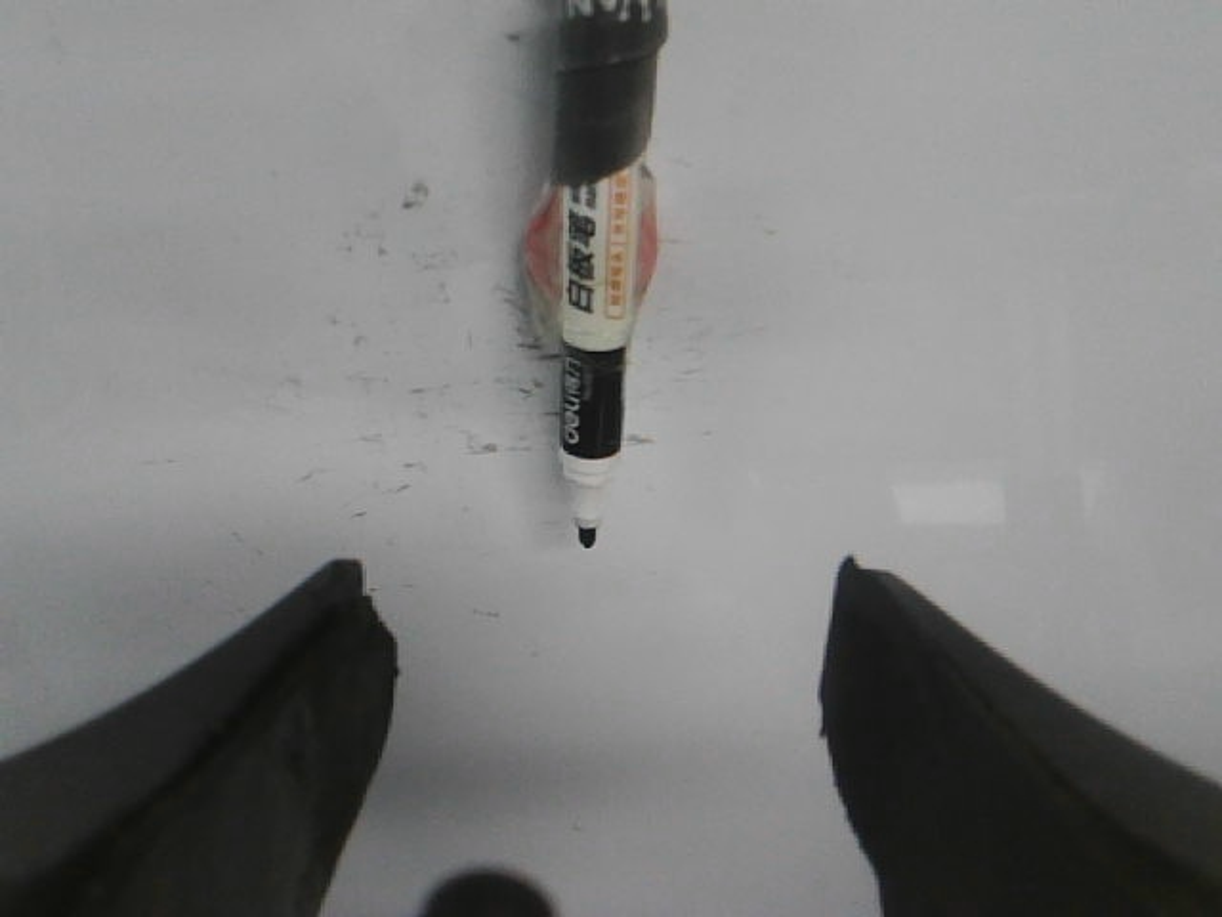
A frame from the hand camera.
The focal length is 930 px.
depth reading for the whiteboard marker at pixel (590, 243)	186 mm.
